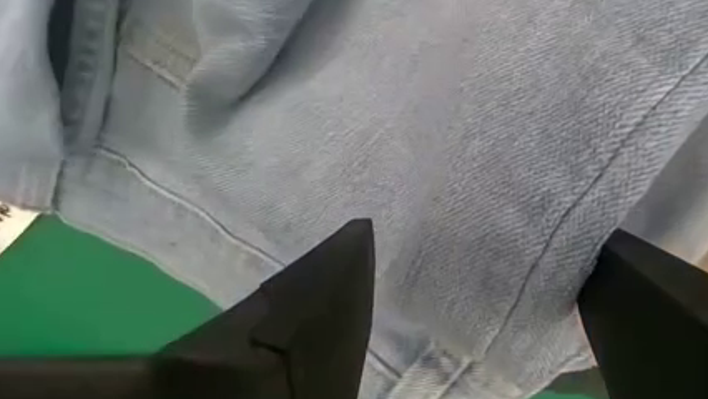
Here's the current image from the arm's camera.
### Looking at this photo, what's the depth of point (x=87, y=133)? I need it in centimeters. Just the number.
20.8

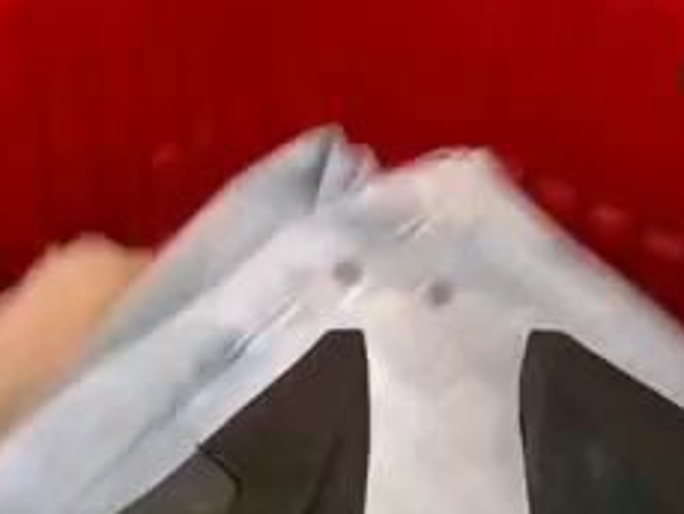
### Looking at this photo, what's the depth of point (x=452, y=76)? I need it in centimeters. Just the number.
53.5

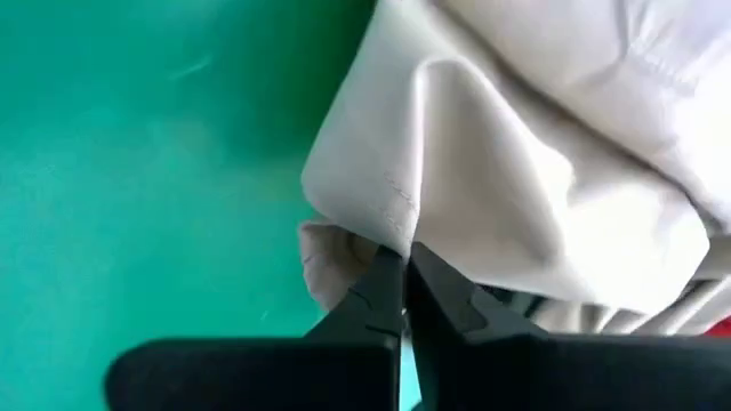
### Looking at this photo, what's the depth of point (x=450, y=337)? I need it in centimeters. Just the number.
6.5

